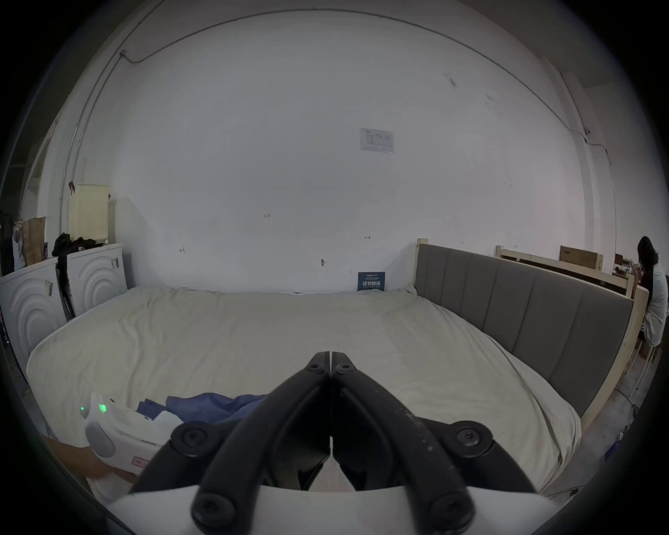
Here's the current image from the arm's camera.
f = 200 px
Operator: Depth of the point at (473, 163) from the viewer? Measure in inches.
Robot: Close to 44.9 inches.
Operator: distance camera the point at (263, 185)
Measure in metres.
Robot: Estimated at 1.076 metres.
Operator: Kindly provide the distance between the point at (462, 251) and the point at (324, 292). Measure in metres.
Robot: It comes to 0.820 metres.
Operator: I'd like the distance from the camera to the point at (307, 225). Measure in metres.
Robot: 1.147 metres from the camera.
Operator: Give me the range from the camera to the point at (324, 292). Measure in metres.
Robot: It's 1.229 metres away.
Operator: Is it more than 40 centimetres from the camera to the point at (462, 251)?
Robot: Yep.
